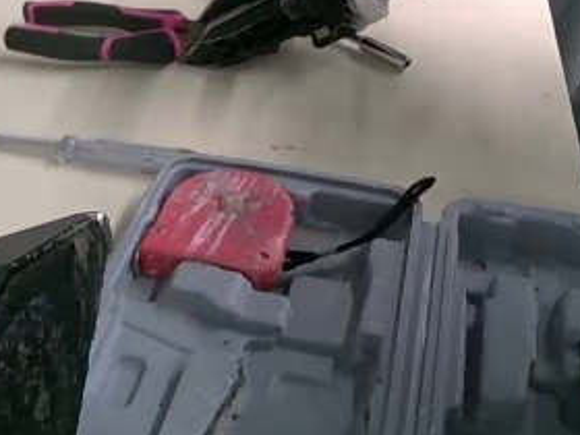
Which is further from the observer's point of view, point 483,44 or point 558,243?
point 483,44

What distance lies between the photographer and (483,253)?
0.347m

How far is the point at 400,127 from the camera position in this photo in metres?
0.422

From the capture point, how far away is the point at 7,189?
0.382 metres

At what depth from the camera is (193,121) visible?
0.424 m

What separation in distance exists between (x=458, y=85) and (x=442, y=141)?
0.177 feet

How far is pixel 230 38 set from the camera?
44.4 cm

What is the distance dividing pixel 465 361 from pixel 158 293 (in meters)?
0.121

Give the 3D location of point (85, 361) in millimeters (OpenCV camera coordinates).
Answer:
(-23, 16, 95)

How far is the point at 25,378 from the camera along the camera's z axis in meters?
0.076

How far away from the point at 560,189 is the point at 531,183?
1.4cm

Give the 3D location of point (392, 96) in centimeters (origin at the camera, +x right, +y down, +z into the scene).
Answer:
(5.7, -6.7, 44.2)

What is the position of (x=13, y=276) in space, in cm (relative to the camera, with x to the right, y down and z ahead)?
(-2.5, 0.5, 7.4)

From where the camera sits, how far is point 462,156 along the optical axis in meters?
0.407

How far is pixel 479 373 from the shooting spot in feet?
0.986

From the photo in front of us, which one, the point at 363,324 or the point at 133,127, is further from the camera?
the point at 133,127

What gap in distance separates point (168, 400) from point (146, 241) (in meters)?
0.074

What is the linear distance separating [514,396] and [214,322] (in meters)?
0.114

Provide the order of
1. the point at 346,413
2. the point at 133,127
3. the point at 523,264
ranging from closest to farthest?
the point at 346,413, the point at 523,264, the point at 133,127

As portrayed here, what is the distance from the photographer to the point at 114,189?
1.260 ft

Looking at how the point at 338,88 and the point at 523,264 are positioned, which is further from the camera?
the point at 338,88

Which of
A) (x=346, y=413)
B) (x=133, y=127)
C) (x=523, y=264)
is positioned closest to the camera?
(x=346, y=413)

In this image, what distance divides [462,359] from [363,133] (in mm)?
154
